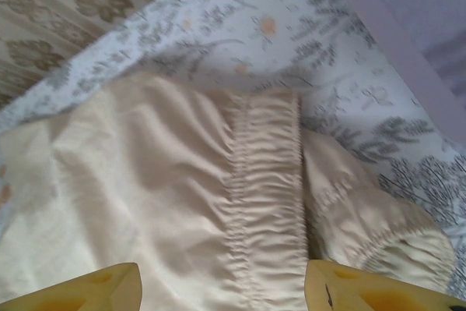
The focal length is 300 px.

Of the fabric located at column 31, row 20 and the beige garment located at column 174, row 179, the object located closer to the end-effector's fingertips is the beige garment.
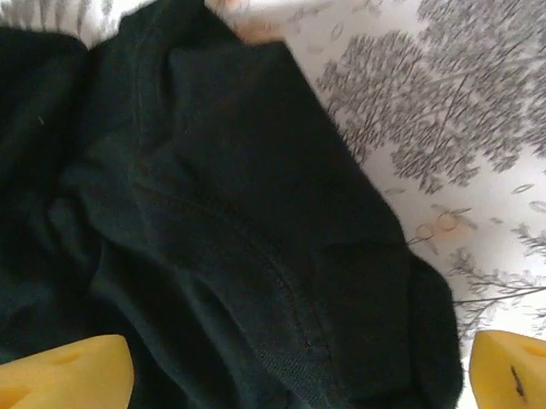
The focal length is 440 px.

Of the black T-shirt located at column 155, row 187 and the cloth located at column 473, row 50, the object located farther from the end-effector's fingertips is the cloth.
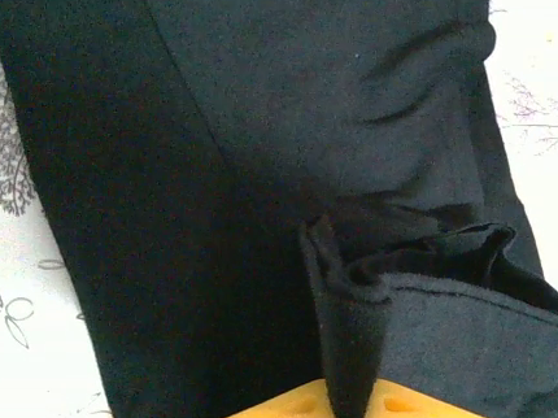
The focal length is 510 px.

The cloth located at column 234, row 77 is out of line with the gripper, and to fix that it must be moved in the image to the right.
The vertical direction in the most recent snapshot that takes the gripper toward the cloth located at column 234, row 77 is up.
